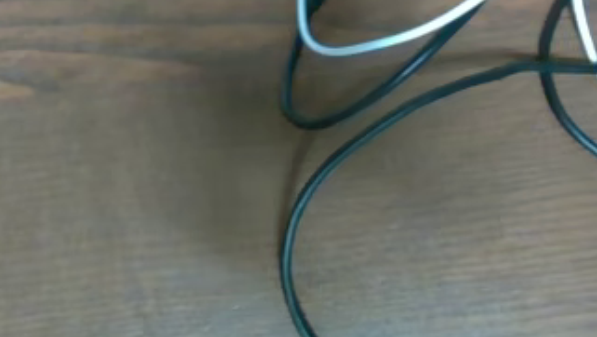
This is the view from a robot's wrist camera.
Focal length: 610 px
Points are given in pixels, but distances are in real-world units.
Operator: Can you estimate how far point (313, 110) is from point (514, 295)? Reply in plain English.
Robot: As the crow flies, point (514, 295) to point (313, 110) is 118 millimetres.
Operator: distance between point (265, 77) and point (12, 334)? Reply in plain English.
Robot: Going straight from point (265, 77) to point (12, 334) covers 154 millimetres.
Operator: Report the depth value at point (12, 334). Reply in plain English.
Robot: The range from the camera to point (12, 334) is 254 millimetres.
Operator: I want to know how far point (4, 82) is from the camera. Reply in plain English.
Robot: Looking through the camera, point (4, 82) is about 277 millimetres away.
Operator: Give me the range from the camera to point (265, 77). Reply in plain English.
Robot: The camera depth at point (265, 77) is 273 millimetres.
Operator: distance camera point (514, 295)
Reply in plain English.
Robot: From where the picture was taken, point (514, 295) is about 250 millimetres away.
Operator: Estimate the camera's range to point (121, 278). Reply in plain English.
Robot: In this image, the depth of point (121, 278) is roughly 257 millimetres.
